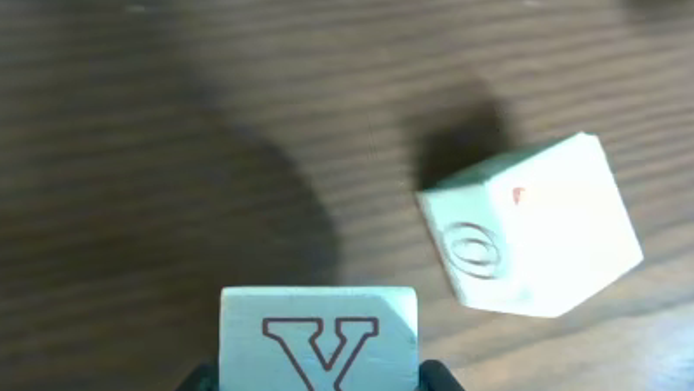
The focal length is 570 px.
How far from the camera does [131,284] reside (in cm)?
11.2

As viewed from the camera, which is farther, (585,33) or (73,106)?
(585,33)

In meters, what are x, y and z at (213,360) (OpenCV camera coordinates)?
(-0.028, 0.035, 0.117)

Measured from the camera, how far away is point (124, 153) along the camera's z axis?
114mm

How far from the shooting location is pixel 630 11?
0.18 metres

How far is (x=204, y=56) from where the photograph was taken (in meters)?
0.12

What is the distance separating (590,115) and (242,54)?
4.08 inches

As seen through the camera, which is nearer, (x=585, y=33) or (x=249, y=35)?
(x=249, y=35)

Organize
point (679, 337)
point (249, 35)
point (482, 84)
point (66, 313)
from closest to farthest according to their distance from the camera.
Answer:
1. point (66, 313)
2. point (249, 35)
3. point (482, 84)
4. point (679, 337)

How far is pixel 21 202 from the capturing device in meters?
0.11

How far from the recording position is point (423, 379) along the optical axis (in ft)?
0.28

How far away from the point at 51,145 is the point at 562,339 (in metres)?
0.14

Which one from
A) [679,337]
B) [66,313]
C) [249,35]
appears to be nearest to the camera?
[66,313]

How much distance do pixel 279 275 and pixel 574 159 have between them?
6.9 cm

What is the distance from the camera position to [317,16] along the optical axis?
13.6 cm

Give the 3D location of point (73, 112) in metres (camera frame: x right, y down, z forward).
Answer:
(-0.055, -0.017, 0.111)

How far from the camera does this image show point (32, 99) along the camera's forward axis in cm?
10.8

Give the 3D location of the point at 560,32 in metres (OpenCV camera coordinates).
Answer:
(0.062, -0.048, 0.167)

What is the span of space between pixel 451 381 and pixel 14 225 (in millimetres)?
85

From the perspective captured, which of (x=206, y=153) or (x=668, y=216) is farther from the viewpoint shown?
(x=668, y=216)

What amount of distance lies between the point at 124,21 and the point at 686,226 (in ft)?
0.56

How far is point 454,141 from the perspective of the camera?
0.484ft
